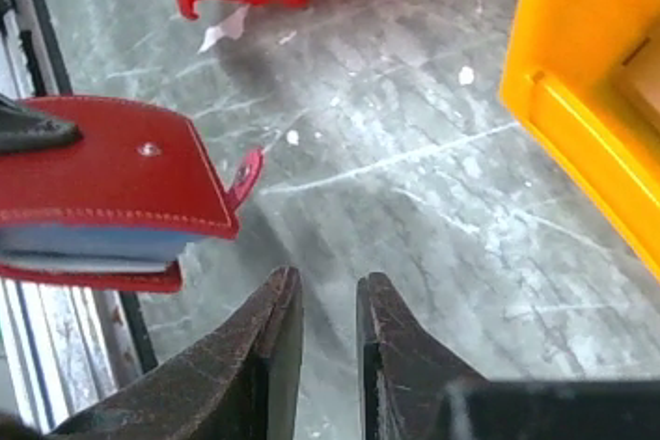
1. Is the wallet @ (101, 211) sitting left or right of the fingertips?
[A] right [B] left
B
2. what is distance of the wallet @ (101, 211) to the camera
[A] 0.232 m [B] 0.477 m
A
